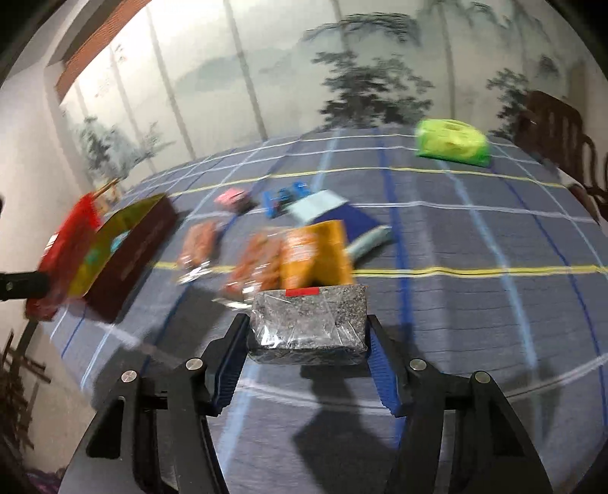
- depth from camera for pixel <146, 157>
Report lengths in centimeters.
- 133 centimeters.
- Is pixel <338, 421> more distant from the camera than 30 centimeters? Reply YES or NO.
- NO.
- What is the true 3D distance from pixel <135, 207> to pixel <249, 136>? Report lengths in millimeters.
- 929 millimeters.
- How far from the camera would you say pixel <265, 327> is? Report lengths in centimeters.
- 11 centimeters.
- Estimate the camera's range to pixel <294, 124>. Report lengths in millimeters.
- 1027 millimeters.
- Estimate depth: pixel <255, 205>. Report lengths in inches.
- 13 inches.
